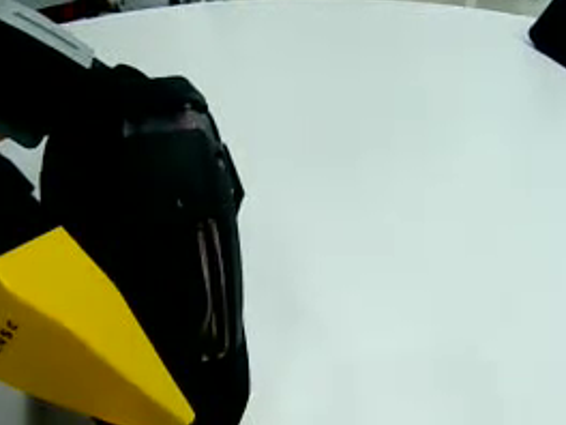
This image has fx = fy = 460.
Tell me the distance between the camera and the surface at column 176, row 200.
8.7 centimeters
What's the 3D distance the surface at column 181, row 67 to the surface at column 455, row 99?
19.7 centimeters
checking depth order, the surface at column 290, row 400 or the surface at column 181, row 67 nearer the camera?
the surface at column 290, row 400
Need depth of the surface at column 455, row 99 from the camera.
30.3 centimeters
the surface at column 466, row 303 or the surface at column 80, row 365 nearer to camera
the surface at column 80, row 365
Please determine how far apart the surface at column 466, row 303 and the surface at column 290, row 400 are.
8.2 centimeters
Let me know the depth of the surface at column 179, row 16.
40.1 centimeters
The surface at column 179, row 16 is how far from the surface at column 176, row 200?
37.3 centimeters
